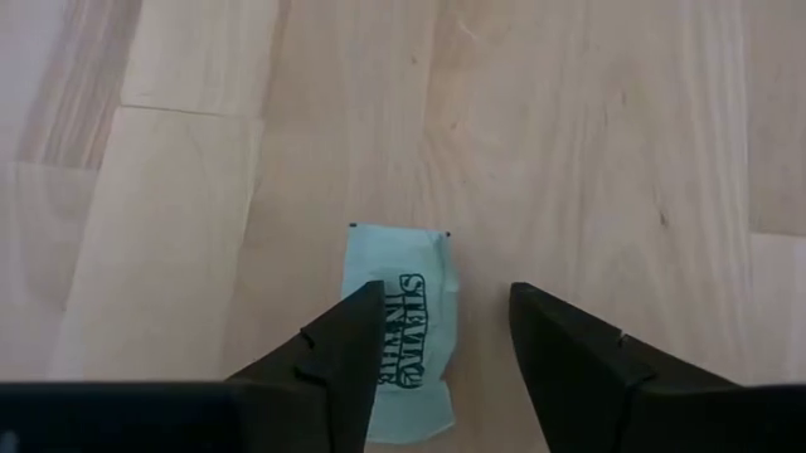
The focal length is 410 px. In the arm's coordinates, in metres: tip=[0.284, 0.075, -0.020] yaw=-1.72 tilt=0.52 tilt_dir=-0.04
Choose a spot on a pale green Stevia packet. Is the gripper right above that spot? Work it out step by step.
Pale green Stevia packet: pixel (406, 302)
Going straight down, the gripper lands at: (444, 298)
Error right in the picture ≈ -0.010 m
Error up in the picture ≈ -0.001 m
Picture right, in the arm's axes = (cos(yaw), sin(yaw)) = (cos(-1.72), sin(-1.72)) = (-0.149, -0.989)
Picture up, in the arm's axes = (-sin(yaw), cos(yaw)) = (0.989, -0.149)
Move = error right × picture right + error up × picture up = -0.010 × (-0.149, -0.989) + (-0.001) × (0.989, -0.149) = (0.001, 0.010) m
Target = tip + move = (0.284, 0.075) + (0.001, 0.010) = (0.285, 0.085) m
Distance to move = √(0.001² + 0.010²) = 0.010 m
Lined up (within 0.02 m)? 0.010 < 0.02, so yes
